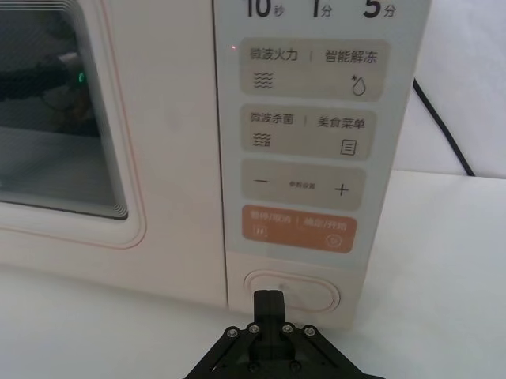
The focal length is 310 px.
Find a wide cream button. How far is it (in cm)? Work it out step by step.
Position in the image: (304, 290)
Edge pixels: (243, 283), (339, 299)
Size in the image = sqrt((339 - 243)^2 + (299 - 283)^2) = 97 px
Real size ≈ 5.7 cm
Depth = focal length * real size / size in the image = 310 * 5.7 / 97 = 18.2 cm
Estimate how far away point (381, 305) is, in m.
0.23
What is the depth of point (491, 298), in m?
0.24
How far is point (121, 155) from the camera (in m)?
0.17
